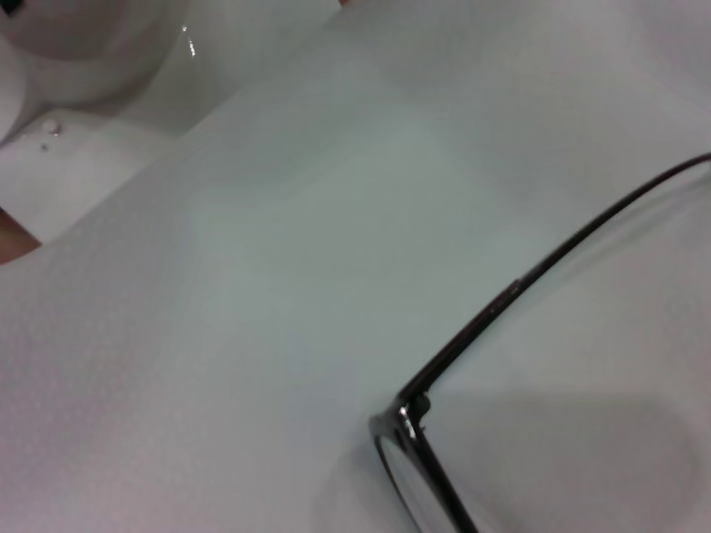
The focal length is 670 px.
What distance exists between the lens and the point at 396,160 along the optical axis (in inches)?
10.45

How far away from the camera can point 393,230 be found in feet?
0.846

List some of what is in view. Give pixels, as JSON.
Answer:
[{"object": "black glasses", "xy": [444, 355]}]
